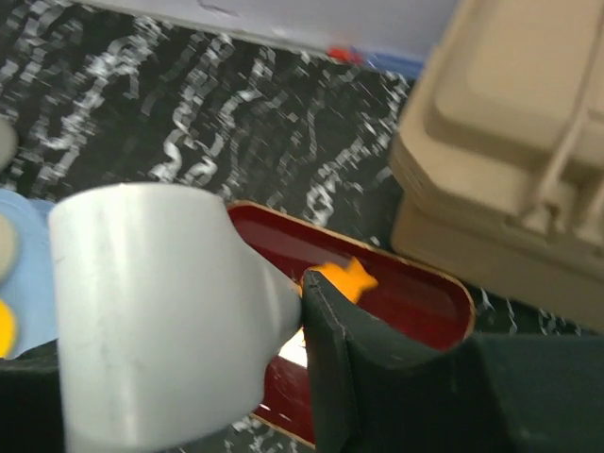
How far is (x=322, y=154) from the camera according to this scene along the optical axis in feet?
1.402

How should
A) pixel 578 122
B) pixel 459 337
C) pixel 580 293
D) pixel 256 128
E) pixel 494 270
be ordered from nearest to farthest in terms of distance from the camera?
pixel 578 122
pixel 580 293
pixel 494 270
pixel 459 337
pixel 256 128

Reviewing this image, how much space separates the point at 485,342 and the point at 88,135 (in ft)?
1.653

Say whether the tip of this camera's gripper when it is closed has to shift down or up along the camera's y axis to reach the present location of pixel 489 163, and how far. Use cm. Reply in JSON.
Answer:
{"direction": "up", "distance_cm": 4.8}

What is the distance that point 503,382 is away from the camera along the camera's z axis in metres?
0.033

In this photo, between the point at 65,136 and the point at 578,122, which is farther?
the point at 65,136

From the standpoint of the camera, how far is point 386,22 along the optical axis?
17.45 inches

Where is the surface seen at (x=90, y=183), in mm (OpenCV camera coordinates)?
(-230, -47, 425)

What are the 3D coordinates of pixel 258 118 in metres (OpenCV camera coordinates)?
(-0.049, -0.119, 0.449)

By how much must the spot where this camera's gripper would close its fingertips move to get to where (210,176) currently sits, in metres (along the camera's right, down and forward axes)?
(-0.074, -0.071, 0.275)

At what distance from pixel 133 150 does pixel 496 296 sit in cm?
38.9

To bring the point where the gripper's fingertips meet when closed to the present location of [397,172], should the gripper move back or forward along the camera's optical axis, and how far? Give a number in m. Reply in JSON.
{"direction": "forward", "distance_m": 0.085}

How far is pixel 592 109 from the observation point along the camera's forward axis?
177mm

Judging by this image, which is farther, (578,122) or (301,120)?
(301,120)

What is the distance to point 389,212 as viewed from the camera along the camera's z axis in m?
0.400

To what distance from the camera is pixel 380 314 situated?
1.176 feet

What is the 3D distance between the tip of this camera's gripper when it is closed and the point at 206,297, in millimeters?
75

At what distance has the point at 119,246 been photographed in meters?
0.067

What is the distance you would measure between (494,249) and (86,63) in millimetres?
504

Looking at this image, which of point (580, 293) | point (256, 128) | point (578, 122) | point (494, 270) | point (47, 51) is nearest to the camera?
point (578, 122)

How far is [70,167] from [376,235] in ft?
1.109

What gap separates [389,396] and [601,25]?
219mm

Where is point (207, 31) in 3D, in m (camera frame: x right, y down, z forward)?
(-0.119, -0.244, 0.504)

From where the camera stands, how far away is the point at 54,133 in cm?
45.3

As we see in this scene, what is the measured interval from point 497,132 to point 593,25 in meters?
0.067

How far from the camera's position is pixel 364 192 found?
40.9 cm

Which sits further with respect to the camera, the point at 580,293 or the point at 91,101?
the point at 91,101
